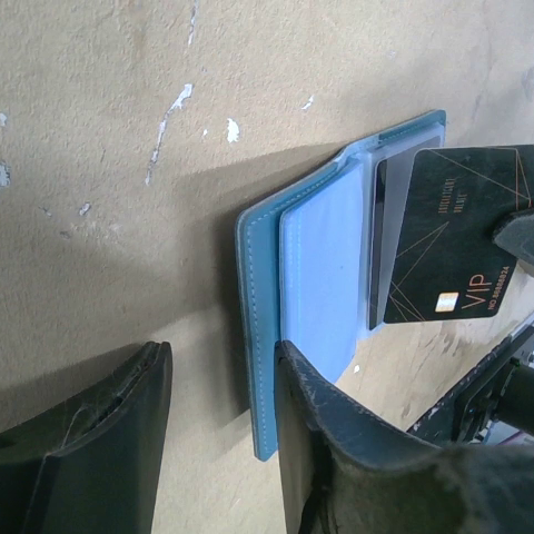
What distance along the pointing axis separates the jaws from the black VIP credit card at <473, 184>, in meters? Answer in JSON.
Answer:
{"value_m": 0.066}
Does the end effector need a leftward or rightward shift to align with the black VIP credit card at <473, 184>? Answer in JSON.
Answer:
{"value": "right"}
